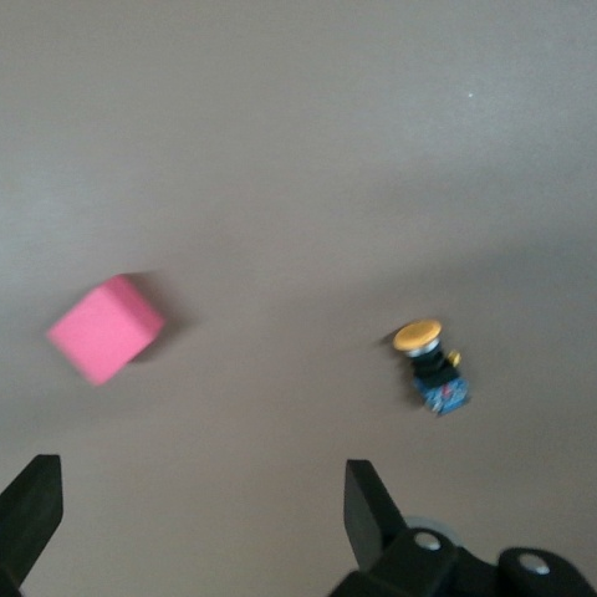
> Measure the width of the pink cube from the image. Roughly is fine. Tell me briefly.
Just about 3 in.
